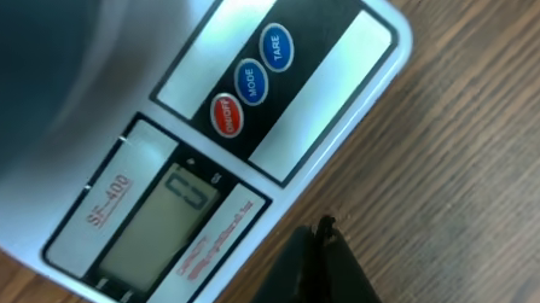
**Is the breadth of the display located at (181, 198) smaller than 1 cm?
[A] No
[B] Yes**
A

